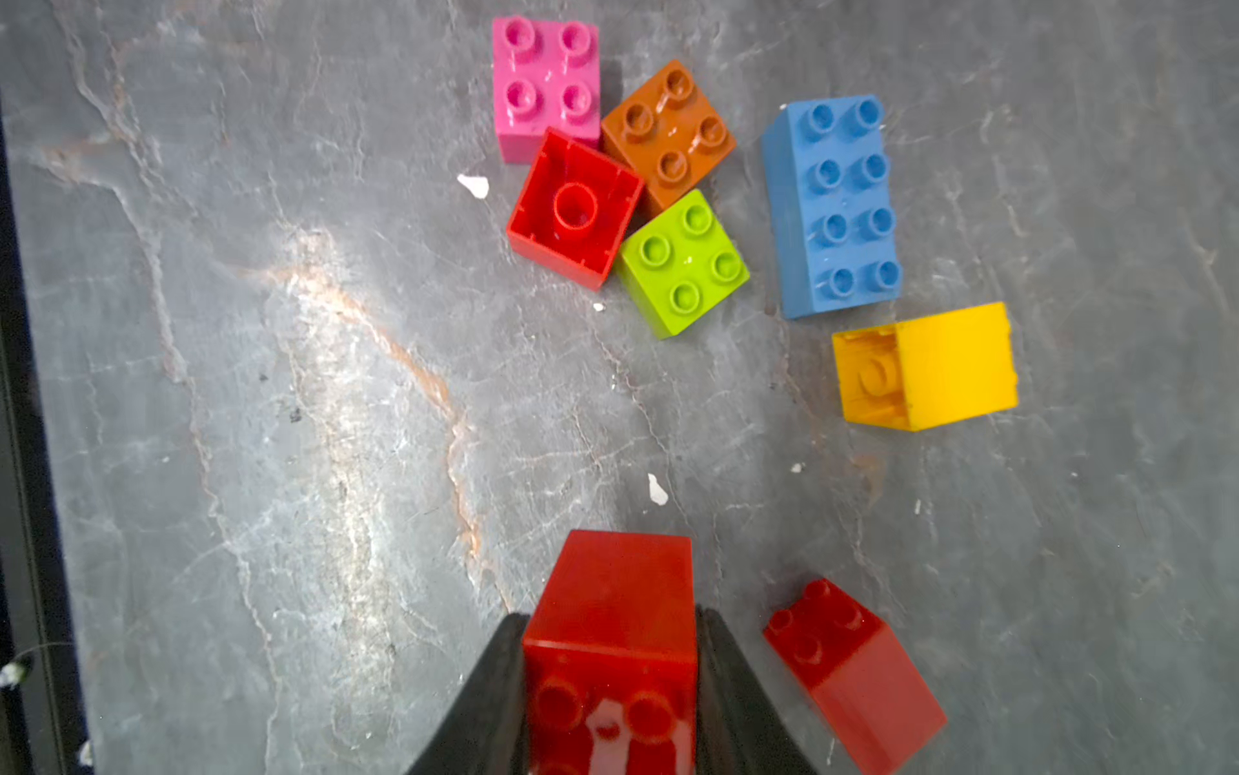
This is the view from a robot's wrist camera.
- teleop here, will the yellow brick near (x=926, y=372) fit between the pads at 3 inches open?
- Yes
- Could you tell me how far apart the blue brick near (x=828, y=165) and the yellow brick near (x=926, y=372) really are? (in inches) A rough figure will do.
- They're about 3 inches apart.
